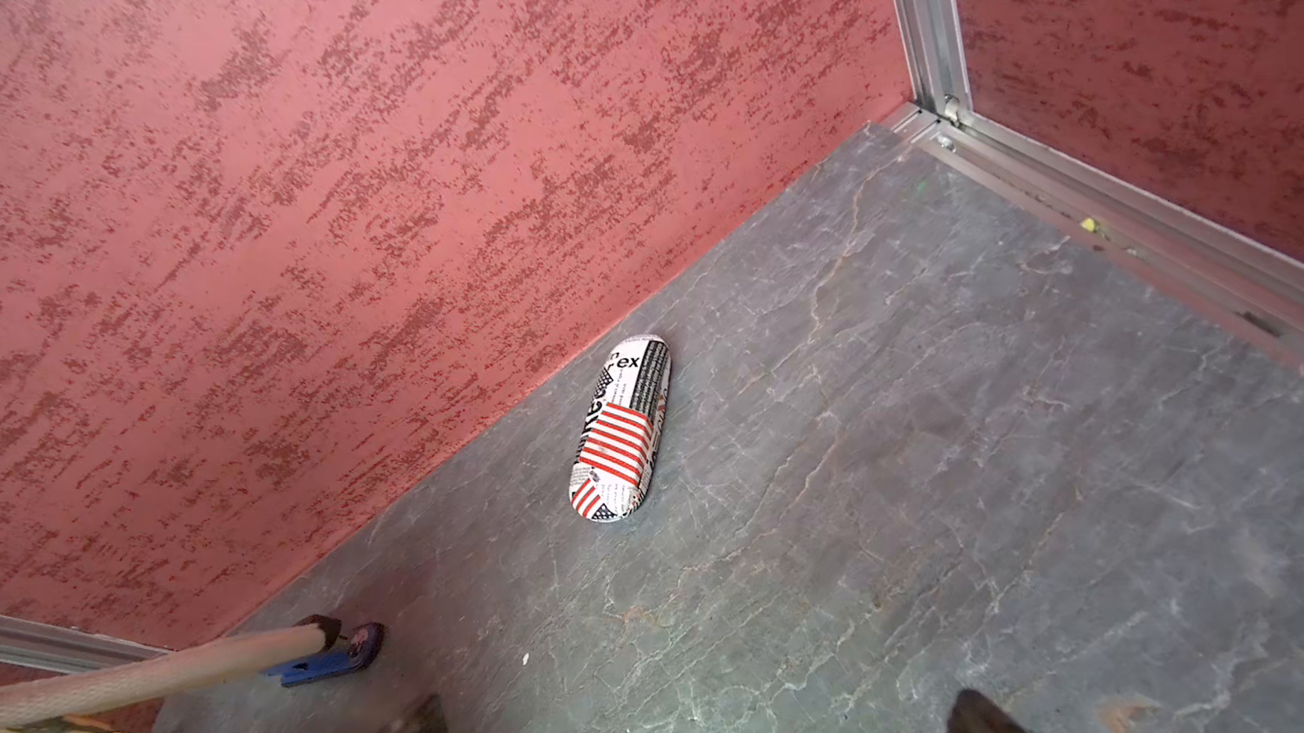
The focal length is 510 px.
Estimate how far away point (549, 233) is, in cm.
48.6
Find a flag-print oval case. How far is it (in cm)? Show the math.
Position in the image: (622, 427)
Edge pixels: (600, 521), (648, 335)
Size in pixels = sqrt((648 - 600)^2 + (521 - 335)^2) = 192 px
Actual size: about 15.3 cm
Distance from the camera = focal length * actual size / size in pixels = 510 * 15.3 / 192 = 40.6 cm
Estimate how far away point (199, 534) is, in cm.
61.9
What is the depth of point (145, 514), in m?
0.58
